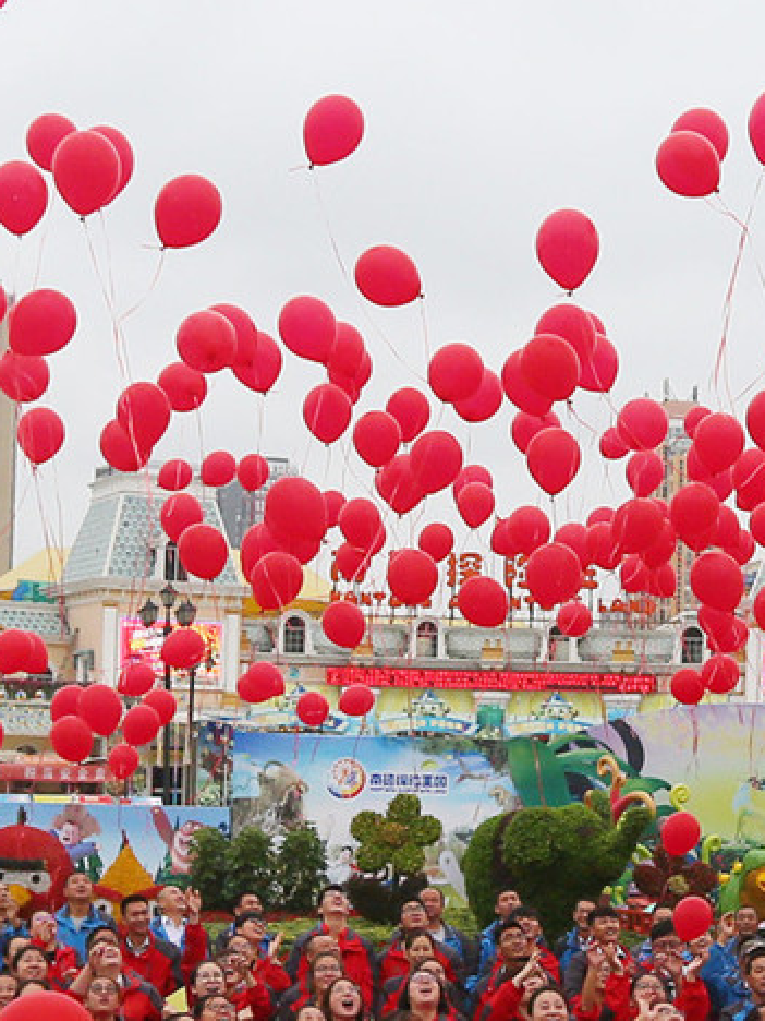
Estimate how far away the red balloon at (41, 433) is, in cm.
1060.9
